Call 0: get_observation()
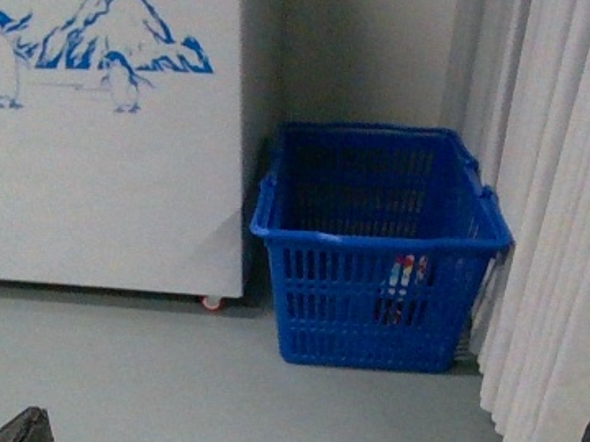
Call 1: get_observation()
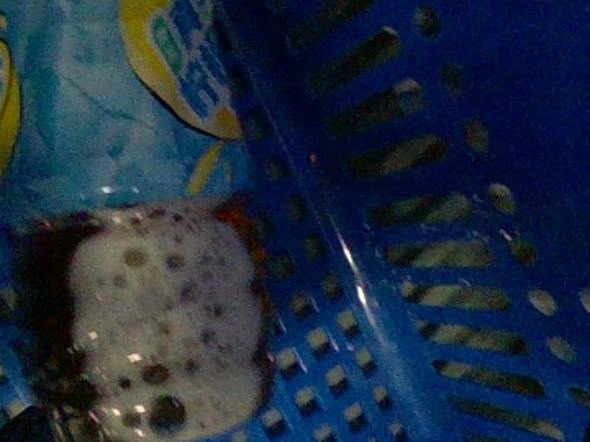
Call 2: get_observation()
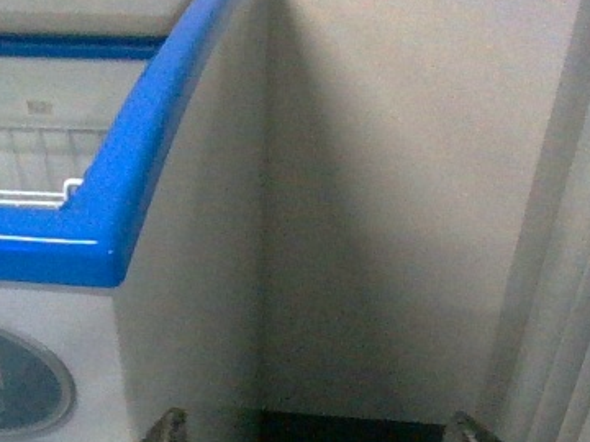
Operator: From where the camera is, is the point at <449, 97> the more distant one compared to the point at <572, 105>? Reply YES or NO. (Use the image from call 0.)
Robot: YES
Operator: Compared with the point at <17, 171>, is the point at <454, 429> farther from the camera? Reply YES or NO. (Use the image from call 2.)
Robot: NO
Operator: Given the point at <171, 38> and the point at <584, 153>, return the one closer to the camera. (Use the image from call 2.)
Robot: The point at <171, 38>, by the look of it.
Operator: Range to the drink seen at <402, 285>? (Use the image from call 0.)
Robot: It's 882 millimetres away.
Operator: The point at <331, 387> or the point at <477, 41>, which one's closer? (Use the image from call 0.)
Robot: The point at <331, 387> is nearer.
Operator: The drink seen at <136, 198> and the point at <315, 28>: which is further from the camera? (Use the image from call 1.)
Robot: The more distant is the point at <315, 28>.
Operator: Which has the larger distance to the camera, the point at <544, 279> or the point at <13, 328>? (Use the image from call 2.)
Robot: That would be the point at <544, 279>.
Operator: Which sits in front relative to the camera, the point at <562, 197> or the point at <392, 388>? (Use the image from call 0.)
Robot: The point at <562, 197> is closest.
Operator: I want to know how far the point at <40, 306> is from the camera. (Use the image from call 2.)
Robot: Maybe 304 millimetres.
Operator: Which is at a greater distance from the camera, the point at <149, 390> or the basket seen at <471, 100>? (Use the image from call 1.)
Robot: Looks like the basket seen at <471, 100>.
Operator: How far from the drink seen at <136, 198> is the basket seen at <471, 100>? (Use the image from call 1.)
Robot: About 80 millimetres.
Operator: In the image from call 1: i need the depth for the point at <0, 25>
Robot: 141 millimetres, roughly.
